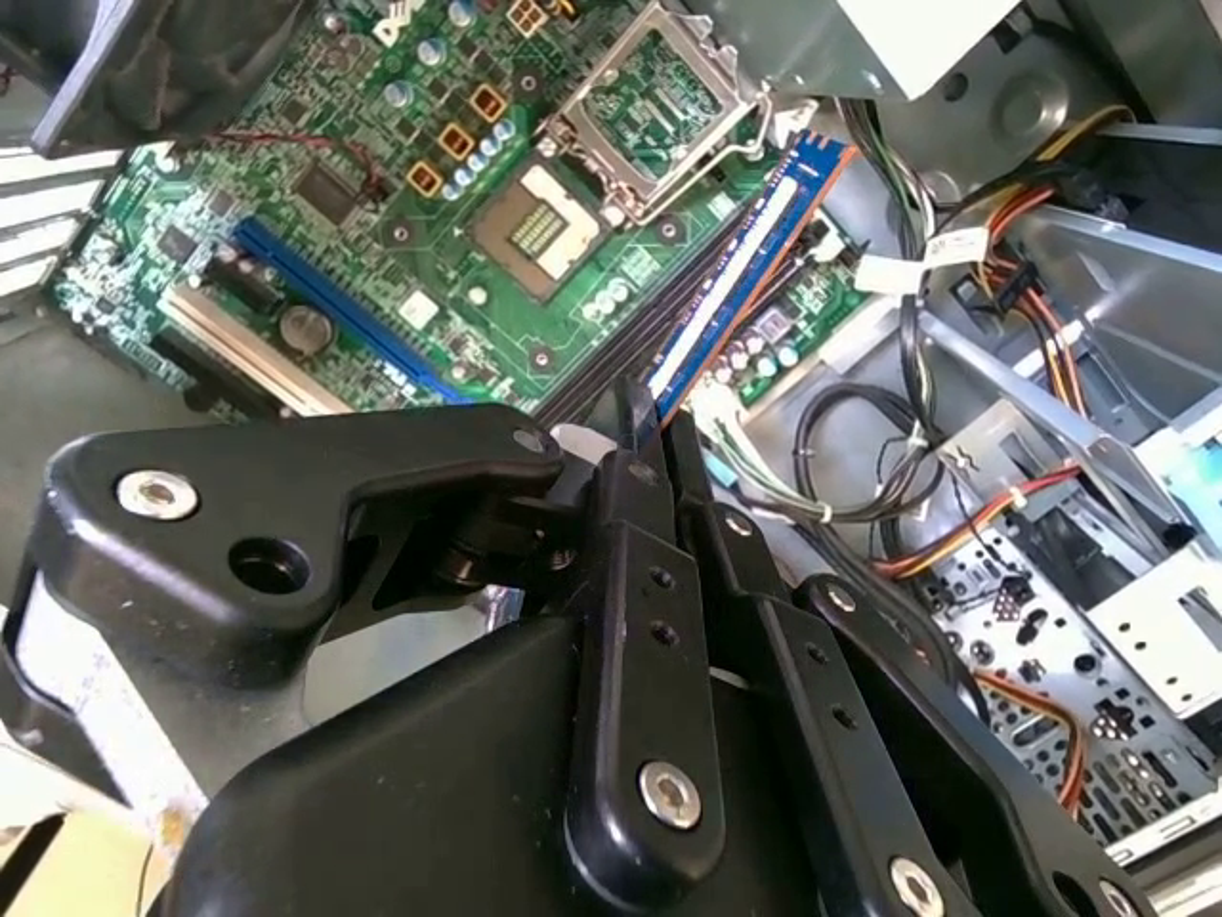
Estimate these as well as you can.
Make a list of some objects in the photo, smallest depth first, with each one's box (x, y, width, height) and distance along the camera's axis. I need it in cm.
black cooling fan: [0, 0, 313, 157], 15.4 cm
perforated metal drive bay: [926, 529, 294, 335], 26.5 cm
black cable bundle: [840, 99, 96, 331], 28.1 cm
green computer motherboard: [50, 0, 811, 411], 28.2 cm
black cable bundle: [794, 384, 195, 338], 31.1 cm

